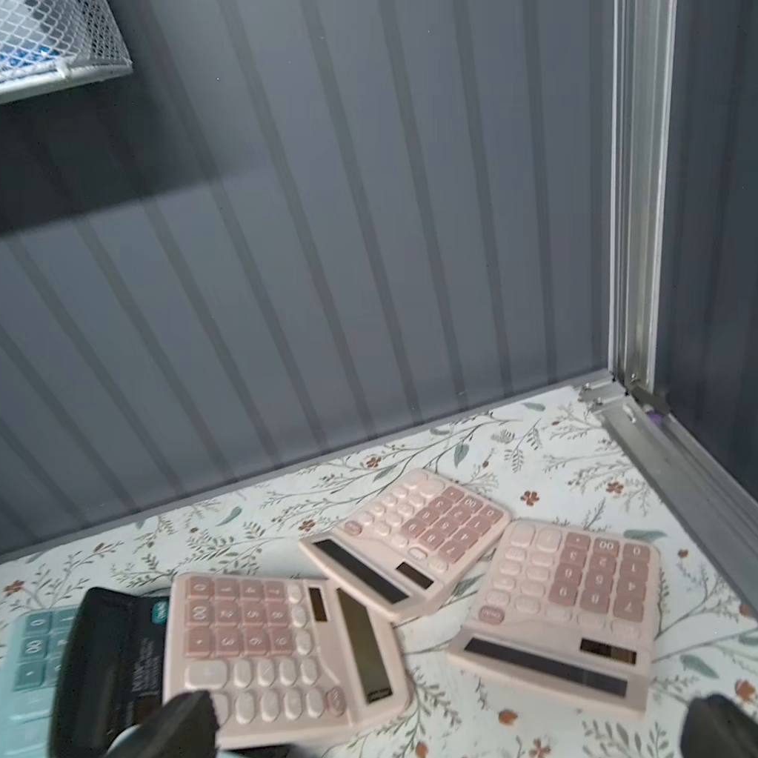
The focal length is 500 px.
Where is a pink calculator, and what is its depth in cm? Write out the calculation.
Position in the image: (562, 624)
Edge pixels: (479, 593), (654, 634)
Size in the image = sqrt((654 - 479)^2 + (634 - 593)^2) = 180 px
Physical size: about 12.3 cm
Depth = focal length * physical size / size in the image = 500 * 12.3 / 180 = 34.2 cm
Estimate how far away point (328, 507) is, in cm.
50.9
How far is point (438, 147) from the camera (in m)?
0.423
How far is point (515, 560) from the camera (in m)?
0.405
